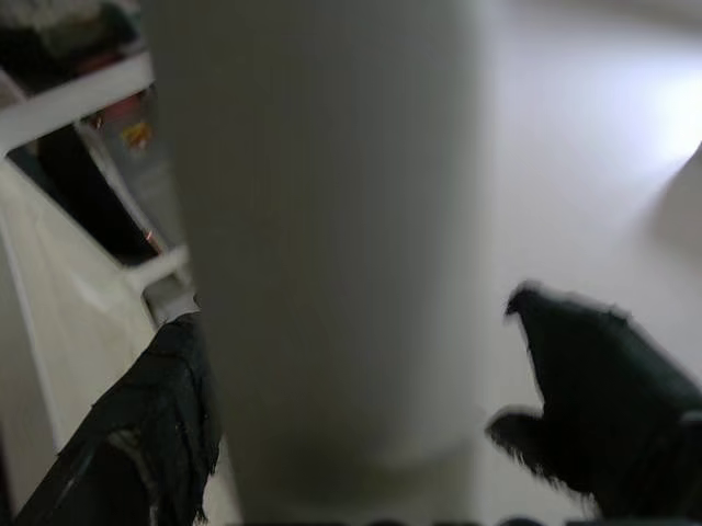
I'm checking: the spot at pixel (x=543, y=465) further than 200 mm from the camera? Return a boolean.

False

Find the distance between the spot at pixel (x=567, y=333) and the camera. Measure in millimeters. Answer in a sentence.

I'd say 80 mm.

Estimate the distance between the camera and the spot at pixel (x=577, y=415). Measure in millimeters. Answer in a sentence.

The depth is 76 mm.

